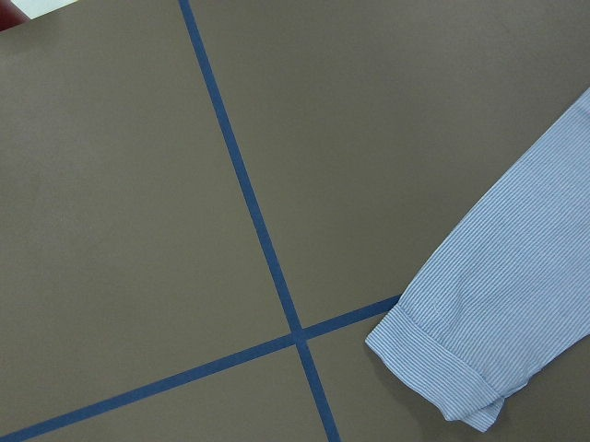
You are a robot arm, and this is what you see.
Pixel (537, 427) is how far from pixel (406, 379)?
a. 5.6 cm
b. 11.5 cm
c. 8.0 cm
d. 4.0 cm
b
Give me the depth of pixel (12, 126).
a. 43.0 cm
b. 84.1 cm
a
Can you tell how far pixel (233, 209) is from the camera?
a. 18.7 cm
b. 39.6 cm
b
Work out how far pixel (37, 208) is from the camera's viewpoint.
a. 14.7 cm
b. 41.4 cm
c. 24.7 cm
b
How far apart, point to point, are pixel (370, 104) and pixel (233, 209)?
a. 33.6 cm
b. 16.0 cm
b
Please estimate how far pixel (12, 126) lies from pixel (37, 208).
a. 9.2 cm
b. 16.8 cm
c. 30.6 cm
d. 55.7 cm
a
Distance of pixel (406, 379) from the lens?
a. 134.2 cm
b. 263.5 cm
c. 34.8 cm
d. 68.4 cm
c
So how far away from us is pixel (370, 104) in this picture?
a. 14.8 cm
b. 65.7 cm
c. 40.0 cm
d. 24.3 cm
c
